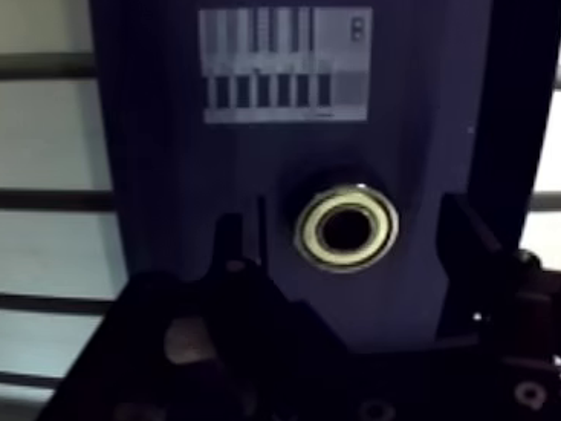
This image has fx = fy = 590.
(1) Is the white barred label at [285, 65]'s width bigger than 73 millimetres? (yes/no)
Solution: No.
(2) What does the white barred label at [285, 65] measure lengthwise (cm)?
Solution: Around 5.0 centimetres.
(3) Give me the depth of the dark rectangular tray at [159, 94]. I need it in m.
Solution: Around 0.174 metres.
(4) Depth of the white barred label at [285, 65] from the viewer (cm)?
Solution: Around 17.1 centimetres.
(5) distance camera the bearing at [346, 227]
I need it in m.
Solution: Around 0.191 metres.
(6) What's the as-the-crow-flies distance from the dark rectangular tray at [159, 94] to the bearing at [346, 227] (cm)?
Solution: Around 7.4 centimetres.
